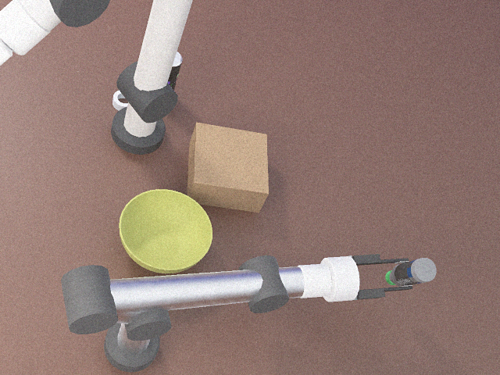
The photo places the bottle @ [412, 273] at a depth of 4.5 ft.
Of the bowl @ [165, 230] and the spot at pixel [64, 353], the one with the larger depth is the bowl @ [165, 230].
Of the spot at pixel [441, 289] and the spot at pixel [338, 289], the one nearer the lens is the spot at pixel [338, 289].
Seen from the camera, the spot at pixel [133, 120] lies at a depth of 5.1 ft.
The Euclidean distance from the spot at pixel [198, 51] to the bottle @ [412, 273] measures 2.6 ft.
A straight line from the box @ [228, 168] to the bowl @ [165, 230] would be 0.6 ft long.
